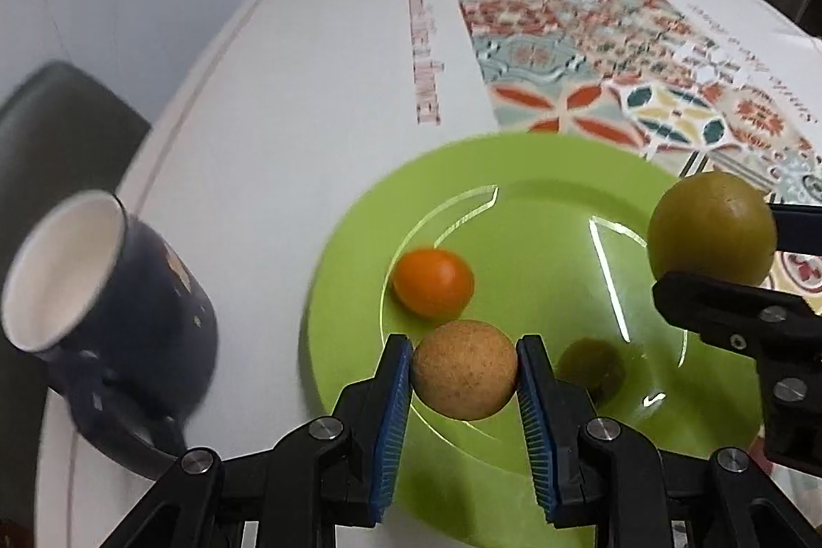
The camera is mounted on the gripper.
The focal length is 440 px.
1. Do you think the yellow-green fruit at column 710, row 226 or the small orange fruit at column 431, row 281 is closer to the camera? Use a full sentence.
Out of the yellow-green fruit at column 710, row 226 and the small orange fruit at column 431, row 281, closest to the camera is the yellow-green fruit.
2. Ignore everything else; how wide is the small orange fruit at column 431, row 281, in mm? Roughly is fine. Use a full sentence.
The small orange fruit at column 431, row 281 has a width of 35 mm.
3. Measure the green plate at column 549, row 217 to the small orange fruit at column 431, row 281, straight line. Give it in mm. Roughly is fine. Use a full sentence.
Measured in 3D, the distance from the green plate at column 549, row 217 to the small orange fruit at column 431, row 281 is 85 mm.
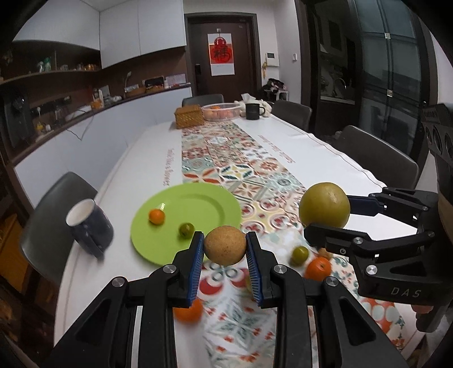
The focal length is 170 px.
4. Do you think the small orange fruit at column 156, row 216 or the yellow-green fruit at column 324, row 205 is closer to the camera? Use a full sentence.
Out of the small orange fruit at column 156, row 216 and the yellow-green fruit at column 324, row 205, closest to the camera is the yellow-green fruit.
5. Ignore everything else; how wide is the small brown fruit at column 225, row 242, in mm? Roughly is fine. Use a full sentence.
The small brown fruit at column 225, row 242 has a width of 28 mm.
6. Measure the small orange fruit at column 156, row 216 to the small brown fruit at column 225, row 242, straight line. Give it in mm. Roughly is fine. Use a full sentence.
Measured in 3D, the distance from the small orange fruit at column 156, row 216 to the small brown fruit at column 225, row 242 is 247 mm.
